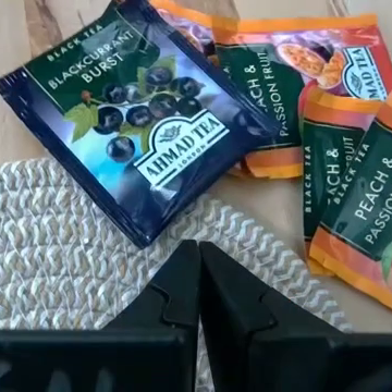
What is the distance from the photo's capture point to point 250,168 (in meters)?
0.122

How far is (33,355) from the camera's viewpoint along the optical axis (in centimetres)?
3.3

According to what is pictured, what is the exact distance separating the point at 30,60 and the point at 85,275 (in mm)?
75

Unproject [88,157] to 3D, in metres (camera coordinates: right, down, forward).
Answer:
(-0.034, -0.012, 0.109)

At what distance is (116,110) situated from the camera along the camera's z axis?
114 millimetres

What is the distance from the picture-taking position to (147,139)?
112 millimetres

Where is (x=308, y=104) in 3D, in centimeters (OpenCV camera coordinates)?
(4.0, -3.3, 13.0)

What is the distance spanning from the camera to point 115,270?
0.106 metres

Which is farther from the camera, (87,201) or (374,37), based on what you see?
(374,37)

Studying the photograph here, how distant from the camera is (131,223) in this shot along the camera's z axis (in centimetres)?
10.5

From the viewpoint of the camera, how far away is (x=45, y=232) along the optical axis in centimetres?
10.7

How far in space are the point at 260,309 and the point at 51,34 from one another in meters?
0.128

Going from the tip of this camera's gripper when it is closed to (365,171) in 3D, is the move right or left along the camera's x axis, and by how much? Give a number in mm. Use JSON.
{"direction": "right", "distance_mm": 54}

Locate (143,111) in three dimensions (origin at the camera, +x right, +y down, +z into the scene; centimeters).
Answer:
(-1.7, -2.8, 11.5)

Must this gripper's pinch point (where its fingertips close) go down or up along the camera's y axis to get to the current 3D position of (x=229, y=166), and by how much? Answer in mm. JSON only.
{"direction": "up", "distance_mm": 30}

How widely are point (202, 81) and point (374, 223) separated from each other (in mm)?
74

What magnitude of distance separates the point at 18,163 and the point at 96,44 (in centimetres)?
5.0

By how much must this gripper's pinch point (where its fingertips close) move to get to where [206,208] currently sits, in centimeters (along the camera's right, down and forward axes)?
(0.1, -1.6, 1.0)

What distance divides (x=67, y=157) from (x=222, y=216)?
0.177 ft

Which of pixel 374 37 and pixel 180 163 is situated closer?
pixel 180 163

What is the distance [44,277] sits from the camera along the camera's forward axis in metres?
0.103

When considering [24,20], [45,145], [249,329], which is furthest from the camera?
[24,20]

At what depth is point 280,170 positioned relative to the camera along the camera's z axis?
0.124 meters

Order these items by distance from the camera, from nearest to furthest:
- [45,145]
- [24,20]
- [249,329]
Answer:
1. [249,329]
2. [45,145]
3. [24,20]

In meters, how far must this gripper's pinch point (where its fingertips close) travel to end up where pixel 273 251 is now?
0.023

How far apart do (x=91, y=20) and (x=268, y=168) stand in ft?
0.300
